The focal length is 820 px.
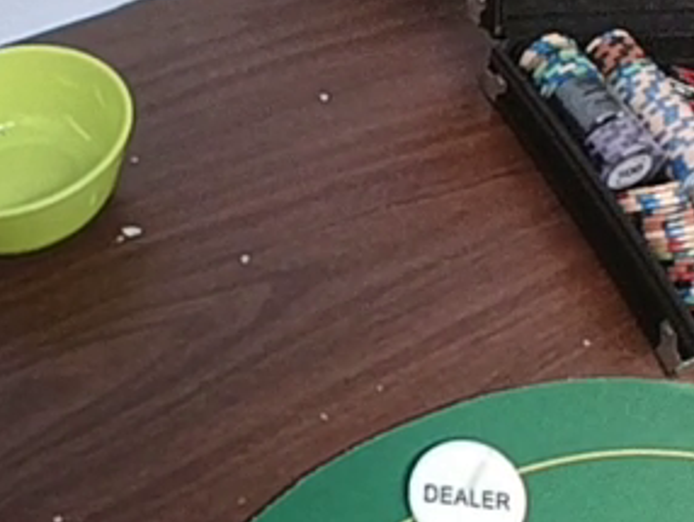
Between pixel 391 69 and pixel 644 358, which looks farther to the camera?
pixel 391 69

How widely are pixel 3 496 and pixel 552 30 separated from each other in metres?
0.38

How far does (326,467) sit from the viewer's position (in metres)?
0.31

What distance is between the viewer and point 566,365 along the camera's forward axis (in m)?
0.36

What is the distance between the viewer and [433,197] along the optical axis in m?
0.41

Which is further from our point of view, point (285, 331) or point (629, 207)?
point (629, 207)

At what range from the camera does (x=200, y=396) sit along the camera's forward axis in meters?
0.32

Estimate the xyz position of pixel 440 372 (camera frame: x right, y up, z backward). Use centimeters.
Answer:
(4.0, -4.7, -34.4)

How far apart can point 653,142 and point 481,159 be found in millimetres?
92

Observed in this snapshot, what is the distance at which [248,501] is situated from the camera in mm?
297

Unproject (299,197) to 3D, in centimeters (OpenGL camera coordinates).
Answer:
(-2.3, 3.1, -39.6)

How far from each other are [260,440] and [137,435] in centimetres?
4.9

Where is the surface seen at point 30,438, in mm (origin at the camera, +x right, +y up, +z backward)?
(-125, -69, -299)

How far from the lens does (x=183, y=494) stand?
29.5 cm

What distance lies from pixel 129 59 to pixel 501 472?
0.30m

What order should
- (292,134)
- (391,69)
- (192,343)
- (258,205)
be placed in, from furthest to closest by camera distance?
(391,69), (292,134), (258,205), (192,343)

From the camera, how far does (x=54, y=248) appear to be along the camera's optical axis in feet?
1.18

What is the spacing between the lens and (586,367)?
356mm

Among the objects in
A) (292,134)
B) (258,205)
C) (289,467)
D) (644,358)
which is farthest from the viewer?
(292,134)

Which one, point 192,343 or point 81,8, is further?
point 81,8

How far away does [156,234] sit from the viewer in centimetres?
37.1

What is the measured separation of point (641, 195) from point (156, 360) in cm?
24.1

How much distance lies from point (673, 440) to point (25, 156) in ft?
1.08
